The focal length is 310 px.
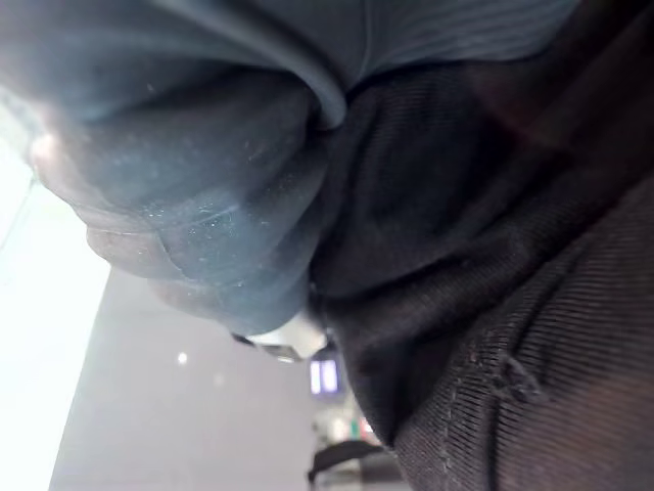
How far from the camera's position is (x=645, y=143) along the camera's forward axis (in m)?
0.06

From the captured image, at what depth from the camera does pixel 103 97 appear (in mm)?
42

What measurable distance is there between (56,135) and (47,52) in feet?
0.04

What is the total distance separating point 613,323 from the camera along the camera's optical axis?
0.168 feet

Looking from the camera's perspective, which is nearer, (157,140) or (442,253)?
(157,140)

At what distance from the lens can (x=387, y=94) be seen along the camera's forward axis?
0.07 metres

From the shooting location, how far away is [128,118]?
4.4 cm

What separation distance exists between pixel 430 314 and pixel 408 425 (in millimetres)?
28

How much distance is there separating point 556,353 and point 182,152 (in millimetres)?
72

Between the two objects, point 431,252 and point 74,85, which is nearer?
point 74,85

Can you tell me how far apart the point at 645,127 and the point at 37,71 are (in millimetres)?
109

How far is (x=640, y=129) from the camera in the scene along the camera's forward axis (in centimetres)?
6.4

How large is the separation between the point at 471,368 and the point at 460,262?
0.078 ft

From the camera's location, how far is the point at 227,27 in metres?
0.04

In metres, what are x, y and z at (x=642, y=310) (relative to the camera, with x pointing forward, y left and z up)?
(0.049, -0.053, -0.009)

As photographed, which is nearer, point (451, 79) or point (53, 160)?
point (53, 160)

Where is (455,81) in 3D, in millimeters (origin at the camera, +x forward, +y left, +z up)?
(66, -29, 37)

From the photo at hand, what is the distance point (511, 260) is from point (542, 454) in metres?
0.04

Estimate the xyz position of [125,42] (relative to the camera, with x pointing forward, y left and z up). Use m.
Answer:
(0.039, 0.024, 0.027)

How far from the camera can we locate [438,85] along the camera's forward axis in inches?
2.59

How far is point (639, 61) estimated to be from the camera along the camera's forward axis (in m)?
0.06
